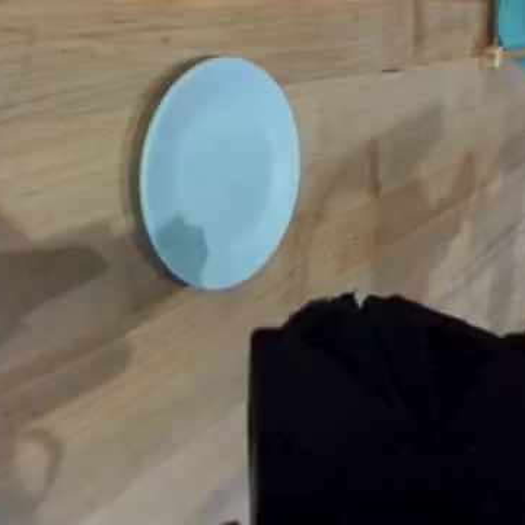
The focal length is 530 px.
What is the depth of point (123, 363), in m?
0.251
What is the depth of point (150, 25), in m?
0.226
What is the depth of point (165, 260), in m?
0.249
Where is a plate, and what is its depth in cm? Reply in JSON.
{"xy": [220, 169], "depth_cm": 26.8}
